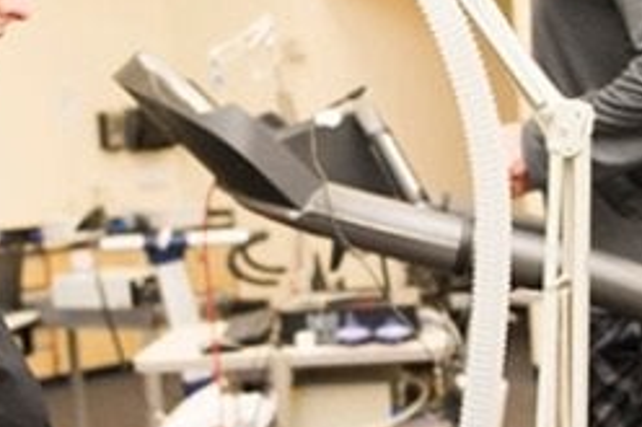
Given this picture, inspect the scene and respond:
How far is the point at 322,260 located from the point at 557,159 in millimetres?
2305

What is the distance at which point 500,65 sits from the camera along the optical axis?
3.89 ft

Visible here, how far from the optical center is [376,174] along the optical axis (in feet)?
6.41

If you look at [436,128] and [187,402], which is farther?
[436,128]

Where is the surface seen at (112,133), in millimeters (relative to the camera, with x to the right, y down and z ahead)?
(-1072, -414, 5948)

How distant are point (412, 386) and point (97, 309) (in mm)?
1425

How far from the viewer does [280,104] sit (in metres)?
3.77

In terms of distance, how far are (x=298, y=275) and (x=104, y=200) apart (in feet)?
8.94

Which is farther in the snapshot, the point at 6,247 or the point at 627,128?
the point at 6,247

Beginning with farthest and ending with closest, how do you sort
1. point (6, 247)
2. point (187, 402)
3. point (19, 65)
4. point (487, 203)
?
point (19, 65) → point (6, 247) → point (187, 402) → point (487, 203)

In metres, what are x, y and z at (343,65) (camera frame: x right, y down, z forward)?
(0.11, -0.72, 5.60)

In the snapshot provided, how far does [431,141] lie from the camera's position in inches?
234

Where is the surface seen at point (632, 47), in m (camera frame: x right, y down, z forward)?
(0.42, -0.23, 1.57)

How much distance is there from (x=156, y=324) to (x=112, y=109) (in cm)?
246

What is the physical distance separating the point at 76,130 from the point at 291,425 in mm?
3613

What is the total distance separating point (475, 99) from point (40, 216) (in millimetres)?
4918

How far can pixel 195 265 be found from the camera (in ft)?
17.7

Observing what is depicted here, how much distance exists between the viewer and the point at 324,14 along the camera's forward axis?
5561mm

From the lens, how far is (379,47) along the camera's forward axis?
19.0ft

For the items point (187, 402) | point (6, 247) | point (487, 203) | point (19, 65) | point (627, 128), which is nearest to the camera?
point (487, 203)

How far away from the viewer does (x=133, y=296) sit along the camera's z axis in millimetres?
3665

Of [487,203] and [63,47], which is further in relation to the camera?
[63,47]

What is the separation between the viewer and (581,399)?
44.5 inches
